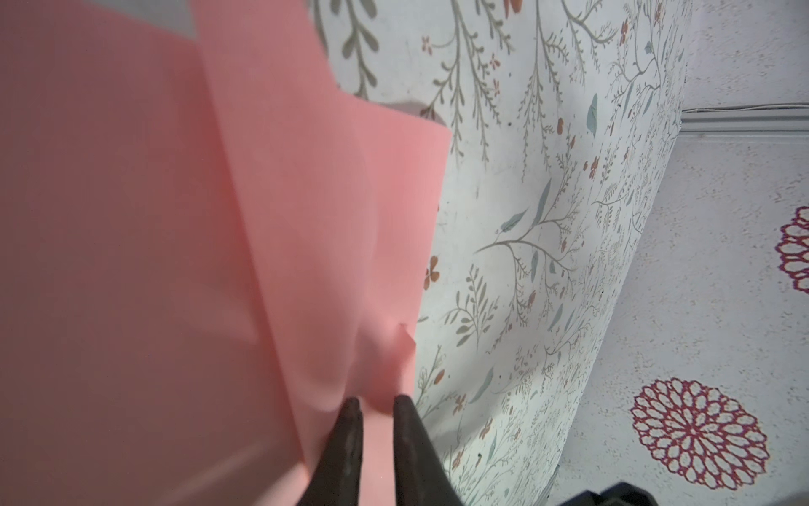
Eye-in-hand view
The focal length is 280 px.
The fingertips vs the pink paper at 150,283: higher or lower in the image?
Lower.
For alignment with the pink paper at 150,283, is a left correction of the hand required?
Yes.
